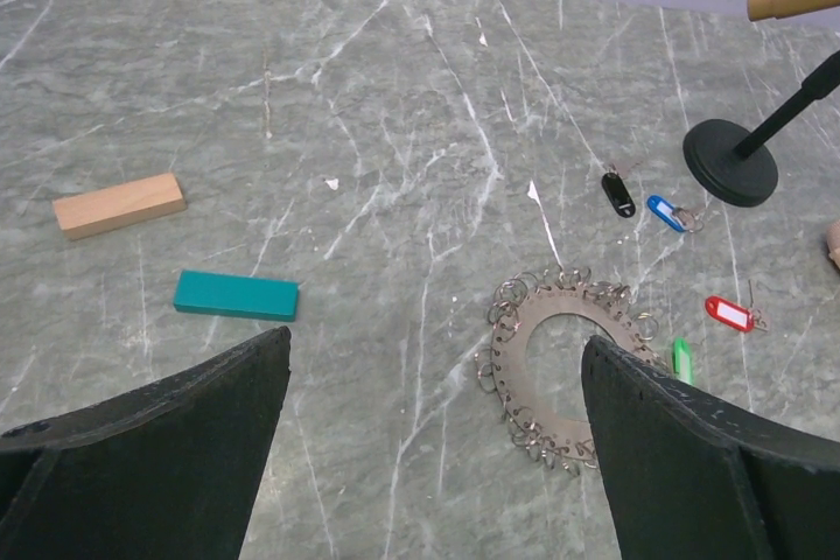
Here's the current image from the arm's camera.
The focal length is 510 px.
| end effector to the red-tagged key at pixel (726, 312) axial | 18.9 cm |
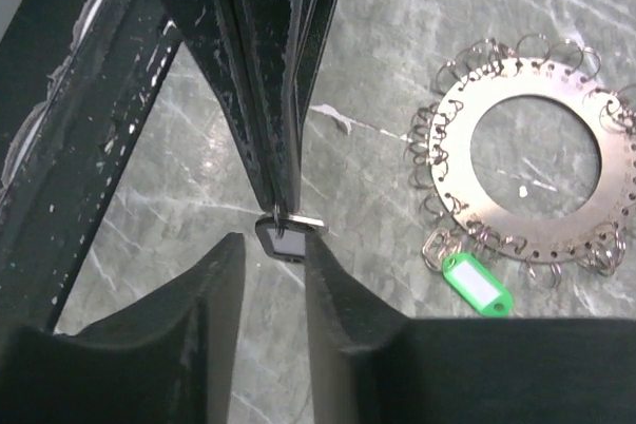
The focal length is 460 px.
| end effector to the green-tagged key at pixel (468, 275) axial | 6.0 cm |
